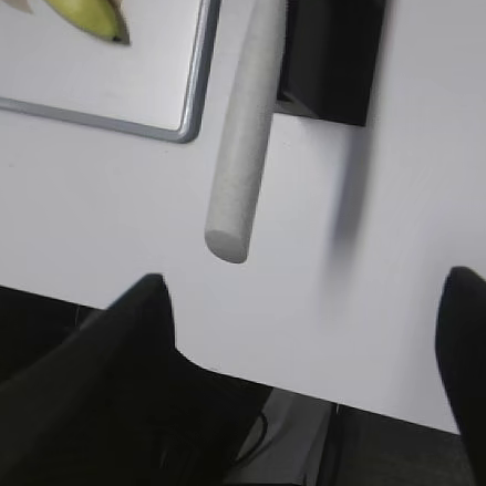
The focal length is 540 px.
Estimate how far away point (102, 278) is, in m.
0.388
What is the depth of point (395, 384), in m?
0.361
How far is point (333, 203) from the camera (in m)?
0.362
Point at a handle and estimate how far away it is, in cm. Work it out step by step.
Pixel: (249, 114)
Opposite edges: (229, 103), (272, 111)
Span in the image = sqrt((272 - 229)^2 + (111 - 103)^2) = 44 px
Physical span: about 1.8 cm
Depth = focal length * physical span / span in the image = 540 * 1.8 / 44 = 22.1 cm
